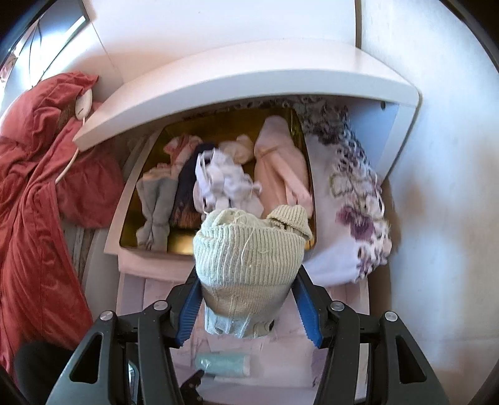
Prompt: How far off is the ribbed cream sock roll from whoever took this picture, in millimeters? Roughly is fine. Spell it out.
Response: eighty-seven millimetres

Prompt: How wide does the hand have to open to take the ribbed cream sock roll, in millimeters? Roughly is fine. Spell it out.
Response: fifty-two millimetres

